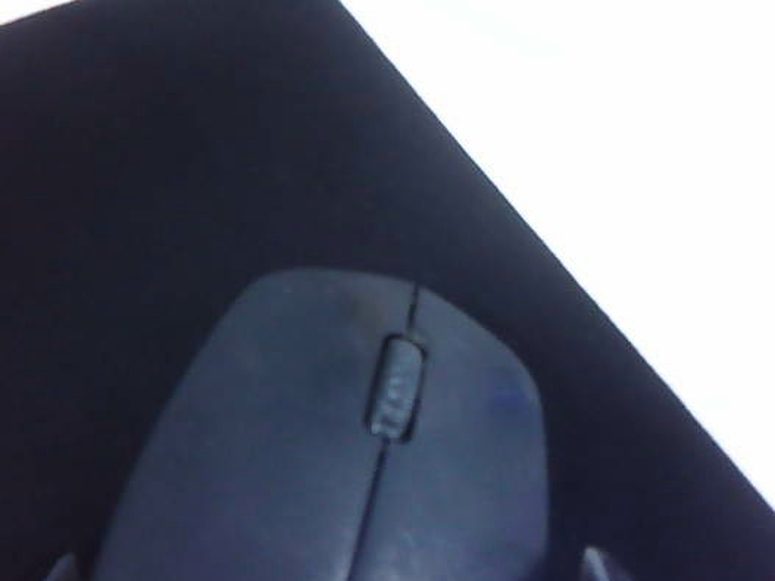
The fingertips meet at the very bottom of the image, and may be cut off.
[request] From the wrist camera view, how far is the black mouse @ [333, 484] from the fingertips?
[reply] Around 0.5 inches.
